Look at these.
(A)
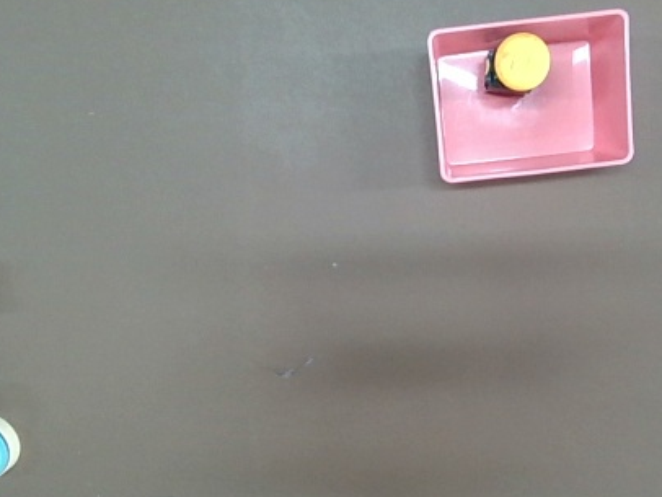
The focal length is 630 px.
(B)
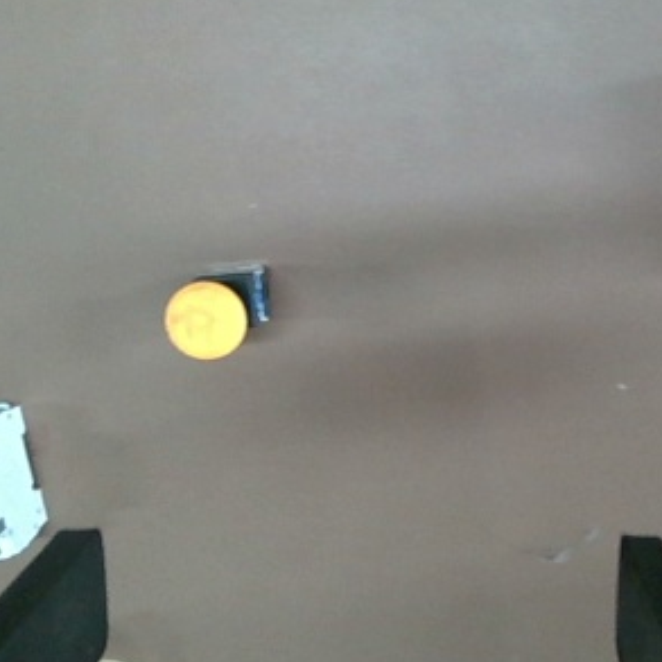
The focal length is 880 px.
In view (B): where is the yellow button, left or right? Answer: Left.
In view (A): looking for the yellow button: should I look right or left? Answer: Right.
